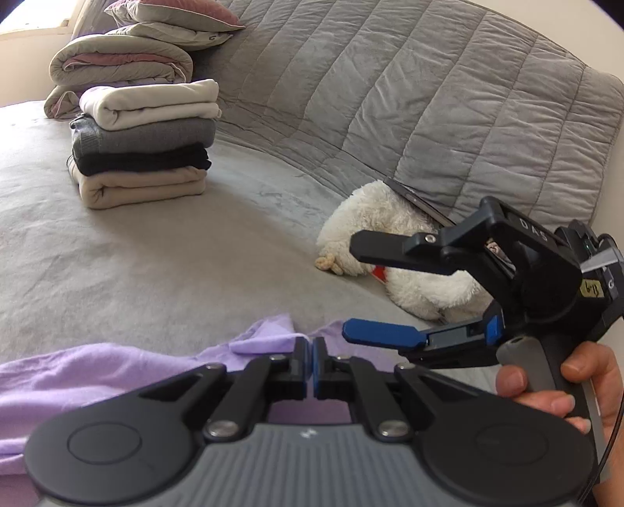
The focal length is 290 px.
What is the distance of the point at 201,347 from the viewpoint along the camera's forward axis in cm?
20.2

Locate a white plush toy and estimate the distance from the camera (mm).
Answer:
(374, 209), 396 mm

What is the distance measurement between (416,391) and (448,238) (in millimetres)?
90

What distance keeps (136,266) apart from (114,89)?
218 millimetres

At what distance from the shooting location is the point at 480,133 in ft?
1.443

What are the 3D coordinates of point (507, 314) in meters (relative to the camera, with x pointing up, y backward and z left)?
(-0.025, -0.150, -0.125)

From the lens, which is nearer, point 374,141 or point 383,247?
point 383,247

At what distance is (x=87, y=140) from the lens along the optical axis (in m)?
0.235

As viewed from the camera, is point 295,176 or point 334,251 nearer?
point 334,251

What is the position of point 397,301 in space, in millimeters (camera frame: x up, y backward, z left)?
(-33, -347, -110)

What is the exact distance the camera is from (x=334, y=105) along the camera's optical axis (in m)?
0.596

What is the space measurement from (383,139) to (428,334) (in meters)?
0.478

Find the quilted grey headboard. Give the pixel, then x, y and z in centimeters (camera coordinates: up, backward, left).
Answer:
(429, 98), at (36.5, -48.5, -25.2)

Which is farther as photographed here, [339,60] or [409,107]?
[339,60]

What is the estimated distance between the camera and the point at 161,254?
10.56 inches

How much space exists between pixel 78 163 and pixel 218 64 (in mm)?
816

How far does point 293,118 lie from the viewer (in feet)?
2.179

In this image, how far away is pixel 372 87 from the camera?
0.545 meters

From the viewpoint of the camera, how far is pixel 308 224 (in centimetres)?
43.7

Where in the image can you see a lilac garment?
[98, 374]
